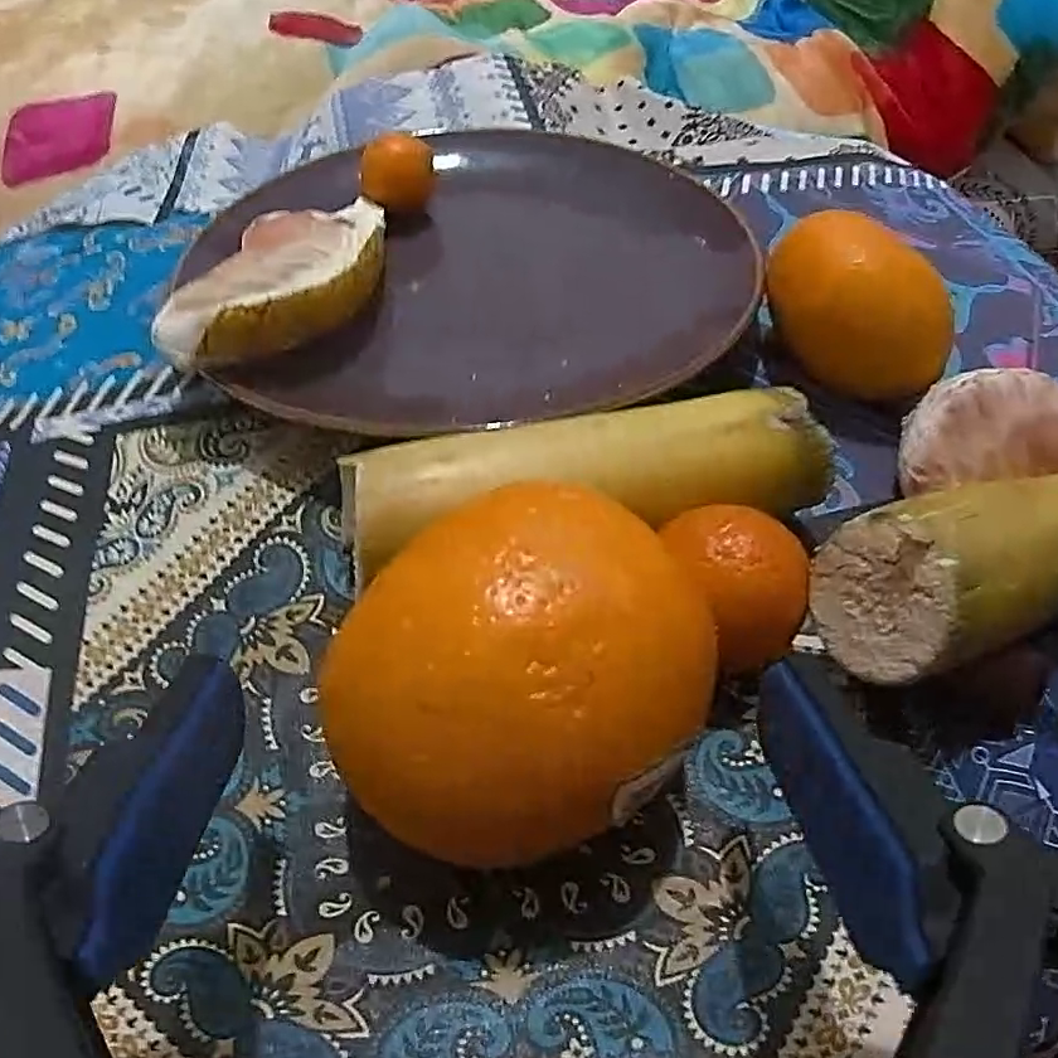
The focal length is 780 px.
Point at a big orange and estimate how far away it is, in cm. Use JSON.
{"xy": [517, 679], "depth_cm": 9.7}
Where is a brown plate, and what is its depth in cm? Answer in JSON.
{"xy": [566, 275], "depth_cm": 25.9}
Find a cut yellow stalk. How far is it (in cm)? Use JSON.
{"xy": [664, 462], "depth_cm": 16.1}
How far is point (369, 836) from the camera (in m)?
0.134
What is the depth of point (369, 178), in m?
0.274
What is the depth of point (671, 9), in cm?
62.4
